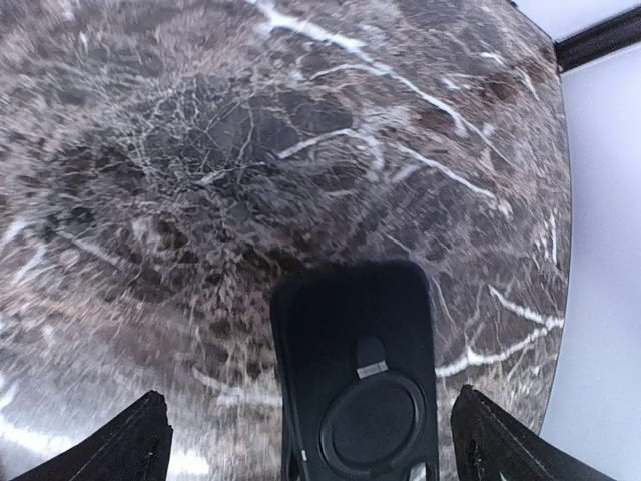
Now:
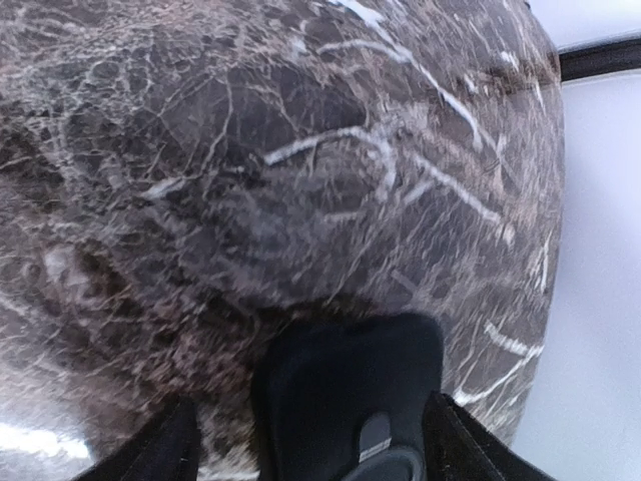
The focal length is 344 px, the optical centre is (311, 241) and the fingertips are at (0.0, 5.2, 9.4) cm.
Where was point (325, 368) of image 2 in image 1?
[327, 294]
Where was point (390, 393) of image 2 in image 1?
[381, 322]
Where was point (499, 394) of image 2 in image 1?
[517, 360]
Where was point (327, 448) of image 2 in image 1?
[332, 363]
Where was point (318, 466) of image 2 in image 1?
[326, 379]
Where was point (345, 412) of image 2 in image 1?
[346, 333]
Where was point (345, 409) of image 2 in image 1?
[346, 331]
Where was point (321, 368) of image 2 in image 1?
[323, 293]
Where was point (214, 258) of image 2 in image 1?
[247, 222]
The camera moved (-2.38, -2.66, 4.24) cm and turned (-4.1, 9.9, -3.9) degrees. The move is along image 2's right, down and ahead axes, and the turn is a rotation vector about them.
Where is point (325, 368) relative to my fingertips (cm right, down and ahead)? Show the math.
Same point in image 1: (327, 294)
Lens distortion: small
Without the rotation = (327, 294) rotated by (4.1, -9.9, 3.9) degrees = (265, 268)
Parallax in y = 268 − 368 = -100 px
Pixels from centre = 268 − 241 = 27 px
Depth = (focal length × move down − pixels from centre × move ahead) ÷ parallax = (344 × (-2.66) − 27 × 4.24) ÷ (-100) = (-915.04 − 114.48) ÷ (-100) = -1029.52 ÷ (-100) = 10.3 cm
Right of the camera ≈ 0.4 cm
Down from the camera ≈ 4.0 cm
Offset = (right, down, depth) − fingertips = (0.4, 4.0, 10.3) − (0.0, 5.2, 9.4) = (0.4, -1.2, 0.9) cm
Would closing now pinch that exact spot? maybe
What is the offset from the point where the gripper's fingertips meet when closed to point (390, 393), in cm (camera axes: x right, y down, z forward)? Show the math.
Same point in image 1: (381, 322)
Lens distortion: too large to triangulate
Estimated depth ≈ 10.9 cm
Right of the camera ≈ 2.7 cm
Down from the camera ≈ 5.3 cm
Offset = (right, down, depth) − fingertips = (2.7, 5.3, 10.9) − (0.0, 5.2, 9.4) = (2.7, 0.1, 1.5) cm
Would closing now pinch that exact spot? maybe
